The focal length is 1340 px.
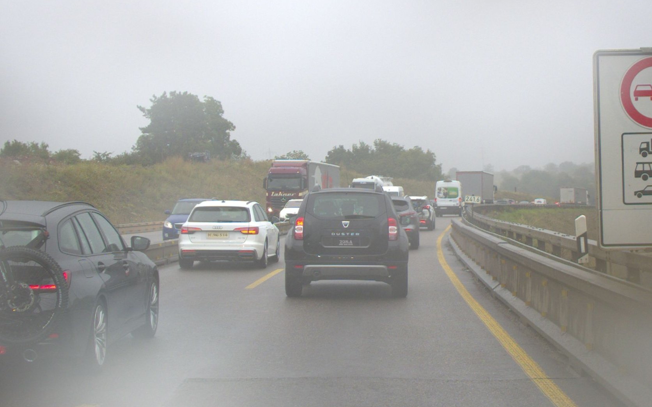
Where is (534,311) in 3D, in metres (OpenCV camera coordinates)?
(2.12, 1.09, 13.57)

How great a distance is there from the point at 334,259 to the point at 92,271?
31.5 feet

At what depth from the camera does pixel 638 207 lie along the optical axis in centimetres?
1337

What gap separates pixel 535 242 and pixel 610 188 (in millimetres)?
931

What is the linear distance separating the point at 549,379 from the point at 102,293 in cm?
557

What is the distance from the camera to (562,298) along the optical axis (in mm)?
13494

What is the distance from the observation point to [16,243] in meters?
9.30

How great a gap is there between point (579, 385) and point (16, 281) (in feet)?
20.9

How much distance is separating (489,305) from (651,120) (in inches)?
97.2

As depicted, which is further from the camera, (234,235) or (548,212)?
(234,235)

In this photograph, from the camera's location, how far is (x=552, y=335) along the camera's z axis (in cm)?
1350

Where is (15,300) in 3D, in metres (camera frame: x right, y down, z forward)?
(-2.15, 0.67, 9.28)

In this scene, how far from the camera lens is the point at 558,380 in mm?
13394

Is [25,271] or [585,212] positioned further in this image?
[585,212]

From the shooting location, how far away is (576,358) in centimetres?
1341

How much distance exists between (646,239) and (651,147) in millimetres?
915

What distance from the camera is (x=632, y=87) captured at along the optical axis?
1336 centimetres

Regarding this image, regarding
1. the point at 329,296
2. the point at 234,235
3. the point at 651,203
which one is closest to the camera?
the point at 651,203

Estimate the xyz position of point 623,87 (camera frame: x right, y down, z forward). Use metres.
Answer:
(2.98, -1.15, 13.37)

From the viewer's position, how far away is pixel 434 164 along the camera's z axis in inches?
541

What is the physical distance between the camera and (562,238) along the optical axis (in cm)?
1357

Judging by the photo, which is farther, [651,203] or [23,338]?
[651,203]

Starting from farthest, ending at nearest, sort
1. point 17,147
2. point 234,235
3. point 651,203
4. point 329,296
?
1. point 234,235
2. point 329,296
3. point 651,203
4. point 17,147
